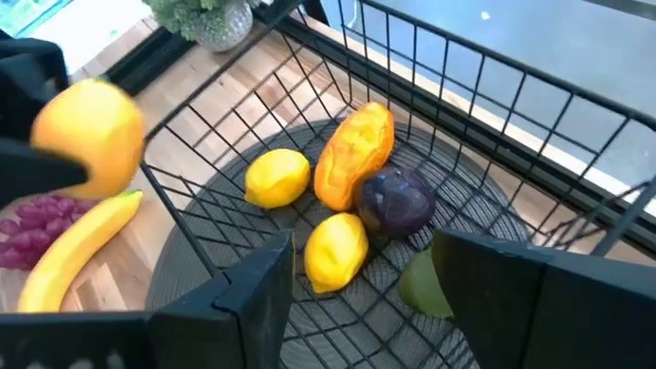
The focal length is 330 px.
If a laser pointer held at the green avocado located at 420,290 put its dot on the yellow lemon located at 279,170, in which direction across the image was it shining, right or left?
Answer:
left
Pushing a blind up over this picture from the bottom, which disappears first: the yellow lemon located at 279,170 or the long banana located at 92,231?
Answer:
the long banana
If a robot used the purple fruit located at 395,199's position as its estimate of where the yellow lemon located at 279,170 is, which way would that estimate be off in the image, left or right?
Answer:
right
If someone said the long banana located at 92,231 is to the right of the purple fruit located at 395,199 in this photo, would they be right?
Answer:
no
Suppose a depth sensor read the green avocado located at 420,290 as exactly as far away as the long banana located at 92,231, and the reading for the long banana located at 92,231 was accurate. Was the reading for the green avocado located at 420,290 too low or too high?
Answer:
too high
